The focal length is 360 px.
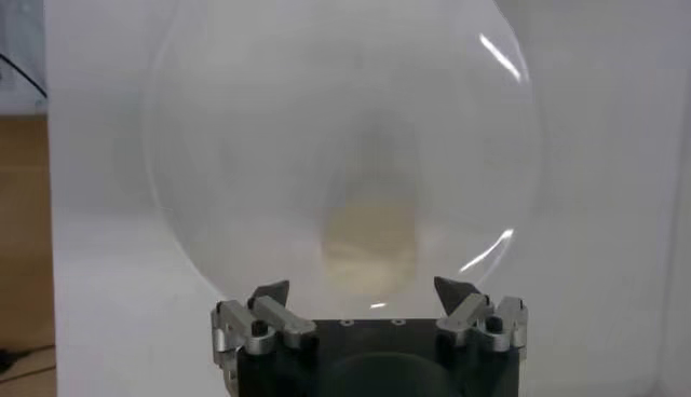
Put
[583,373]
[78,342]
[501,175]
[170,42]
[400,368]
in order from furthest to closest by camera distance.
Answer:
[583,373], [501,175], [78,342], [170,42], [400,368]

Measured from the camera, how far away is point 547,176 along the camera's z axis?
1.136ft

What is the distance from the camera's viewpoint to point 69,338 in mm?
262

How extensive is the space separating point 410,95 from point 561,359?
0.320 metres

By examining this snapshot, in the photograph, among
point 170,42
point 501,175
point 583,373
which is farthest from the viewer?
point 583,373

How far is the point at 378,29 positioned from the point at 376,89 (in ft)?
0.152

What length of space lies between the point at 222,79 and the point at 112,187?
0.372 ft

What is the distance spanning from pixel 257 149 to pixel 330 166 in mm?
60

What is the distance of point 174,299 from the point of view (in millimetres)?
276

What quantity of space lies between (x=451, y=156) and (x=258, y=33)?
18.8 cm

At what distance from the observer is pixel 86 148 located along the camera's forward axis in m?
0.253

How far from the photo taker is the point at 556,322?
368mm

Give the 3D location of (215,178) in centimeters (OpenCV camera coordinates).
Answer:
(-10.0, -2.0, 26.9)

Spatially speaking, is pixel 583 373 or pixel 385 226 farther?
pixel 583 373

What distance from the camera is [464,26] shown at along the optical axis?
0.293 meters

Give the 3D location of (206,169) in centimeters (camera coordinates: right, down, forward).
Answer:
(-10.6, -2.6, 26.6)

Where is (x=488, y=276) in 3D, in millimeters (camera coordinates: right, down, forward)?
(132, 67, 333)

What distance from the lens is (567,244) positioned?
0.360m

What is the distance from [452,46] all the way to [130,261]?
1.018ft

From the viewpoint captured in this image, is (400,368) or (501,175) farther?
(501,175)

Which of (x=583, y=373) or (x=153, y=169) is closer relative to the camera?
(x=153, y=169)

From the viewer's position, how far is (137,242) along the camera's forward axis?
267 mm

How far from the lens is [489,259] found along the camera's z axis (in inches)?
12.99
